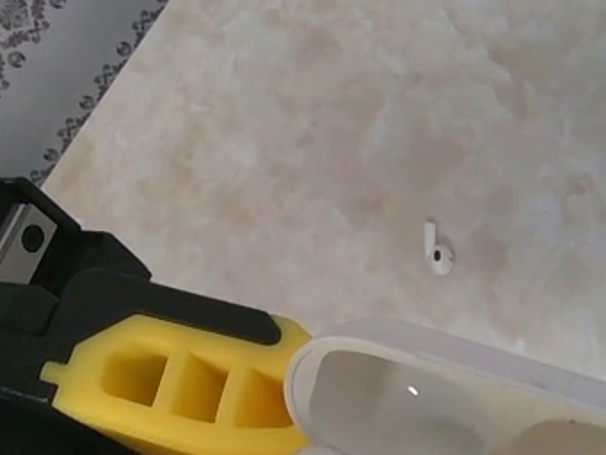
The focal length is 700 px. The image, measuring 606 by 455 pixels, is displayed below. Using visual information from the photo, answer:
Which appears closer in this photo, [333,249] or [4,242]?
[4,242]

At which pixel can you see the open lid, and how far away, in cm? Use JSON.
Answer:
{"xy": [514, 434], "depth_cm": 8.6}

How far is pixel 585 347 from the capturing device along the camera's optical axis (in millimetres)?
330

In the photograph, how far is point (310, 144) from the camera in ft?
1.486

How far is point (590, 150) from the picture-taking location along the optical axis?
0.359m

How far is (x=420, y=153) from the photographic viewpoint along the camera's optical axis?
40.9 centimetres

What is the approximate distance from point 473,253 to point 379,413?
290 millimetres

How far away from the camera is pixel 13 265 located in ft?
0.471

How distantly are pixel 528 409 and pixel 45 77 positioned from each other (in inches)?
23.80

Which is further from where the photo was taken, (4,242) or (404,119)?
(404,119)

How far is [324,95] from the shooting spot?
460mm

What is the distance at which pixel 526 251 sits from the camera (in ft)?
1.177

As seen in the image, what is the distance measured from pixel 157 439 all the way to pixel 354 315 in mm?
292

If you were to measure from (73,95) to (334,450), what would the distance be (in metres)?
0.599

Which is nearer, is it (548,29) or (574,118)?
(574,118)

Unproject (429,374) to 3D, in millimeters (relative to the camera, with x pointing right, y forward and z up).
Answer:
(16, 88, -19)

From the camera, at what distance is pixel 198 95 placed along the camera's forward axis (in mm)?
521

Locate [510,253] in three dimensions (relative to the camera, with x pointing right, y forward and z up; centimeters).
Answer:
(10.8, 36.3, -1.3)
